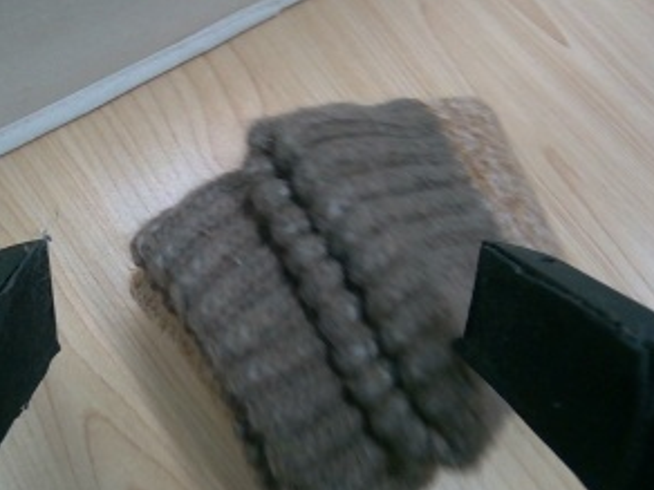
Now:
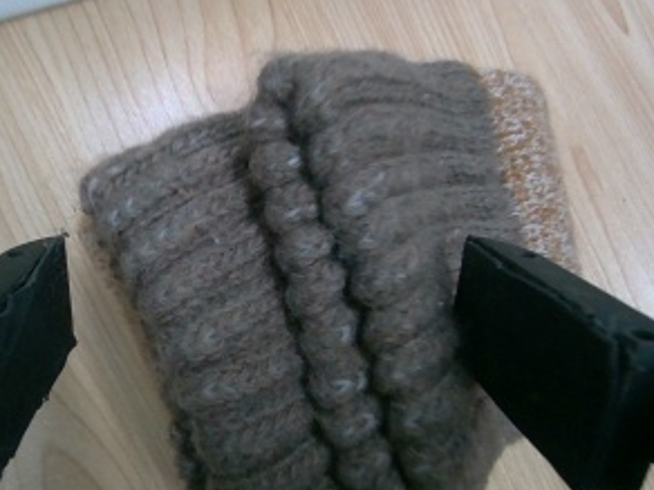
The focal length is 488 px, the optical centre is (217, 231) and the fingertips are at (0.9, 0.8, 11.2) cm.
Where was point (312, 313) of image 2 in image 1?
[322, 301]
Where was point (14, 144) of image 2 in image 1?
[63, 231]
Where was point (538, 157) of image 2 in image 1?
[495, 160]
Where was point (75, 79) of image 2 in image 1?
[105, 171]
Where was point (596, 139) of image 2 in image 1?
[564, 138]
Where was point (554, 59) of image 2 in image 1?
[507, 78]
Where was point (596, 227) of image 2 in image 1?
[583, 213]
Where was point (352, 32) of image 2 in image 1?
[327, 89]
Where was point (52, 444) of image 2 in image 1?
[133, 485]
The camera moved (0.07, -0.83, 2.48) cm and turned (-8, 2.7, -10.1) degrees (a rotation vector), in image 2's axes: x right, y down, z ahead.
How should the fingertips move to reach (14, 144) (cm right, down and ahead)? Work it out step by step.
Match in image 1: (63, 231)
Lens distortion: small
With the camera's turn undone = (63, 231) rotated by (8, -2.7, 10.1) degrees = (44, 132)
Disparity in x = 44 - 14 = 30 px
Pixels from centre = 44 - 217 = -173 px
Depth = (focal length * move right - pixels from centre * move ahead) / disparity = (488 * 0.07 - (-173) * 2.48) / 30 = (34.16 - (-429.04)) / 30 = 463.2 / 30 = 15.4 cm
Right of the camera = (x - centre x) * depth / focal length = (14 - 217) * 15.4 / 488 = -6.4 cm
Down from the camera = (y - centre y) * depth / focal length = (144 - 231) * 15.4 / 488 = -2.7 cm
Offset = (right, down, depth) - fingertips = (-6.4, -2.7, 15.4) - (0.9, 0.8, 11.2) = (-7.3, -3.5, 4.2) cm
Between the fingers? no
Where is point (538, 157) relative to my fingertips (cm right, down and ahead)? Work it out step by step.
Match in image 1: (495, 160)
Lens distortion: small
With the camera's turn undone = (495, 160) rotated by (8, -2.7, 10.1) degrees = (485, 140)
Disparity in x = 485 - 538 = -53 px
Pixels from centre = 485 - 217 = 268 px
Depth = (focal length * move right - pixels from centre * move ahead) / disparity = (488 * 0.07 - 268 * 2.48) / (-53) = (34.16 - 664.64) / (-53) = -630.48 / (-53) = 11.9 cm
Right of the camera = (x - centre x) * depth / focal length = (538 - 217) * 11.9 / 488 = 7.8 cm
Down from the camera = (y - centre y) * depth / focal length = (157 - 231) * 11.9 / 488 = -1.8 cm
Offset = (right, down, depth) - fingertips = (7.8, -1.8, 11.9) - (0.9, 0.8, 11.2) = (6.9, -2.6, 0.7) cm
Between the fingers? no
